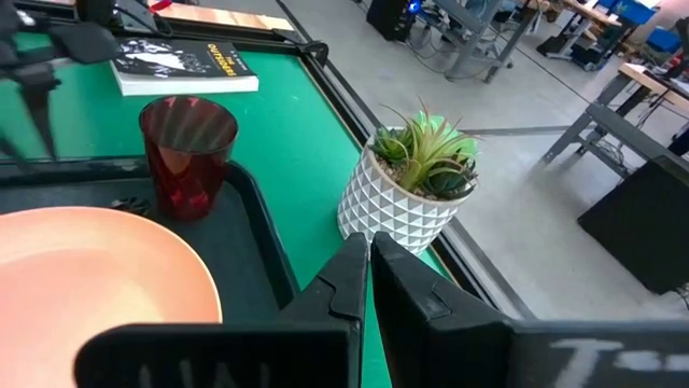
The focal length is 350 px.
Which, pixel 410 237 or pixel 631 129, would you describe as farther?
pixel 631 129

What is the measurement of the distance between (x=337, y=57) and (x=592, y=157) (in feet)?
7.700

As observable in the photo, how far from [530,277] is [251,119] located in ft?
5.547

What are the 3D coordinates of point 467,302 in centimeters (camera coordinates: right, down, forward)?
(2.3, 2.0, 6.4)

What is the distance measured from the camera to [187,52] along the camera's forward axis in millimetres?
614

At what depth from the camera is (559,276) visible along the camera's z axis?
1824mm

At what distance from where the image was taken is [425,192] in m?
0.370

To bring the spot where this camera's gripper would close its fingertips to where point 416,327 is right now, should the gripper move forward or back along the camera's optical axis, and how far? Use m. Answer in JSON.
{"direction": "back", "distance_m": 0.047}

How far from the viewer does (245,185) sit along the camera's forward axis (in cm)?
43.1

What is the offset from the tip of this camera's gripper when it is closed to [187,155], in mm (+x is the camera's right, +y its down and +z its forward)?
(-149, -51, 205)

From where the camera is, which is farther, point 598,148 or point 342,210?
point 598,148

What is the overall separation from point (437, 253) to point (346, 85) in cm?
227.8

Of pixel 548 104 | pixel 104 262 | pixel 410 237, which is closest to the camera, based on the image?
pixel 104 262

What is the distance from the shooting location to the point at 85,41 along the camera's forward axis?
0.896ft

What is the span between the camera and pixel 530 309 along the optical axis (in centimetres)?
159.6

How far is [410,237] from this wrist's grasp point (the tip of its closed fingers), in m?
0.286

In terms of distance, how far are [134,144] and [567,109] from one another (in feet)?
13.964

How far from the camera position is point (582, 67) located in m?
4.987

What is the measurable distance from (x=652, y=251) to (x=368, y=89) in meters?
1.994

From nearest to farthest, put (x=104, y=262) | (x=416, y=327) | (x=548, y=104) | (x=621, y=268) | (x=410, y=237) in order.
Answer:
(x=416, y=327)
(x=104, y=262)
(x=410, y=237)
(x=621, y=268)
(x=548, y=104)

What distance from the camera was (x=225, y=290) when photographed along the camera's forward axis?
13.51 inches

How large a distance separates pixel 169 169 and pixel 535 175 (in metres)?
2.644

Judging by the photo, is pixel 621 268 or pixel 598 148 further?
pixel 598 148

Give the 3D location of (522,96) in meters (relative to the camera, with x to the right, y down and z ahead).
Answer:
(1.805, -0.958, 3.514)

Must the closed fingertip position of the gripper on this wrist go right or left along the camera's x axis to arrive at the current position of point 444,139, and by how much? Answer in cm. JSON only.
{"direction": "right", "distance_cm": 9.8}

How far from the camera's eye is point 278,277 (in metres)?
0.358

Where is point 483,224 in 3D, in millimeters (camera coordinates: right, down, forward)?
(765, 177, 1906)
